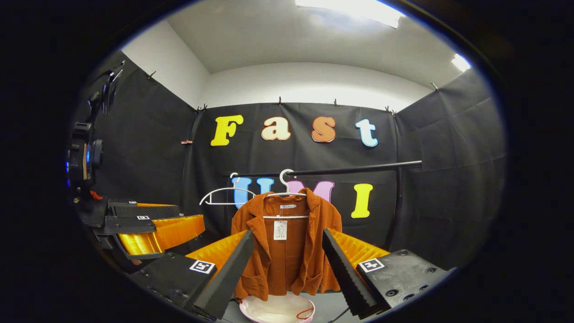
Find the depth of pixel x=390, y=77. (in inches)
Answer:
Roughly 68.3 inches
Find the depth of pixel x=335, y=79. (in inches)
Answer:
Roughly 65.7 inches
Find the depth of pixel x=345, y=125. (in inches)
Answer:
Roughly 46.4 inches
